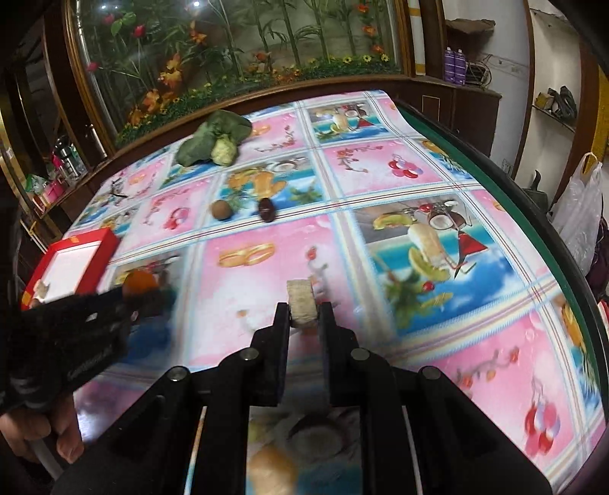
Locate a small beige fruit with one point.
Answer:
[302,307]

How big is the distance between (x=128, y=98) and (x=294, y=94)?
927mm

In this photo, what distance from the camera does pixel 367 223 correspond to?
0.191 meters

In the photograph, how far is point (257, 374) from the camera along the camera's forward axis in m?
0.068

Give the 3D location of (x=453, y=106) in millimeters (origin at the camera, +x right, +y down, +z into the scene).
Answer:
(758, -725, 819)

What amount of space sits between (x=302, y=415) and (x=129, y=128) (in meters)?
1.488

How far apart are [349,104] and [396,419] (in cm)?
44.6

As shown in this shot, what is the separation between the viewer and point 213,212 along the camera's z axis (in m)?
0.223

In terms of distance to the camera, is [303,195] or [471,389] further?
[303,195]

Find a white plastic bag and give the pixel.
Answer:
[579, 213]

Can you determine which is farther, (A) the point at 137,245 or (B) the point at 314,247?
(A) the point at 137,245

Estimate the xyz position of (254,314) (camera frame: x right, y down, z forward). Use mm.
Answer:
(-32, 43, 153)

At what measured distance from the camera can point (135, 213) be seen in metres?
0.297

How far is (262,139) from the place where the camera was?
0.358m

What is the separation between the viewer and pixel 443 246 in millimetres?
160

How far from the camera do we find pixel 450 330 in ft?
0.386

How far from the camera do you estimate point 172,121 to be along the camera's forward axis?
3.069 ft

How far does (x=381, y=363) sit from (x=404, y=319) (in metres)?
0.074

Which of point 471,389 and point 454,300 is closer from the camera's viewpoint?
point 471,389
